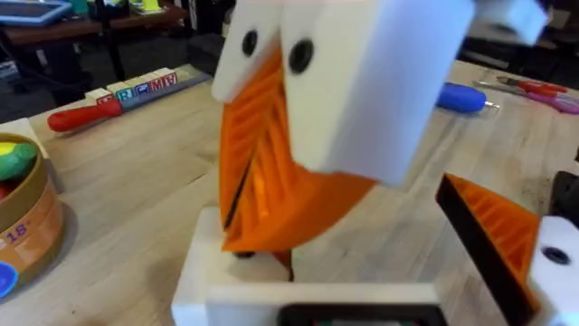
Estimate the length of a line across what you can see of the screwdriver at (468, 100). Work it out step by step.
Physical size ≈ 4.3 cm
Edge pixels: (466, 112), (472, 88)
Size in the image = √((472 - 466)² + (112 - 88)²) = 25 px
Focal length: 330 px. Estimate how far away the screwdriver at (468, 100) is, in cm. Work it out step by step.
Distance from the camera = focal length × physical size / size in the image = 330 × 4.3 / 25 = 56.8 cm
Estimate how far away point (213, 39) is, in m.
0.683
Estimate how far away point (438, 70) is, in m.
0.097
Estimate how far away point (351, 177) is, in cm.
10.4
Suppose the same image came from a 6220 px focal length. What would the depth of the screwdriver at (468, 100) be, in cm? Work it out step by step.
Distance from the camera = focal length × physical size / size in the image = 6220 × 4.3 / 25 = 1069.8 cm
